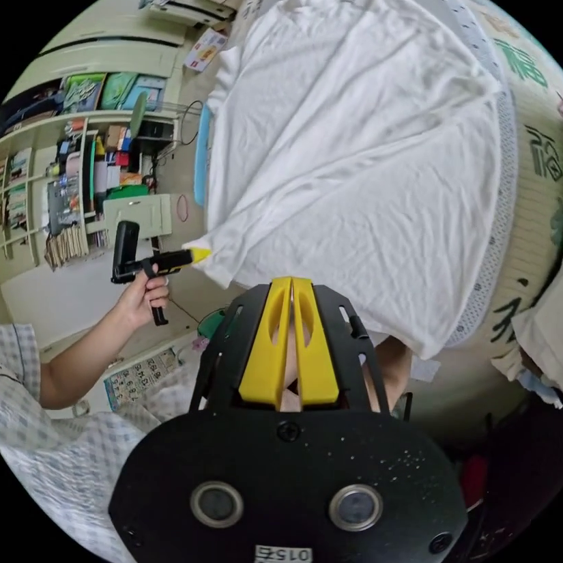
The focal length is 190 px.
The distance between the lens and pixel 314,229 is 0.3 meters.
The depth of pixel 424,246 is 0.2 meters.
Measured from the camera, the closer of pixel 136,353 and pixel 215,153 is pixel 215,153.
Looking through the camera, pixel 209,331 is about 1.3 meters away.
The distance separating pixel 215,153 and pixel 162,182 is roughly 2.0 meters.
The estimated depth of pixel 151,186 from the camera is 1.8 meters.
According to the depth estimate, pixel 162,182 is 1.7 meters from the camera.
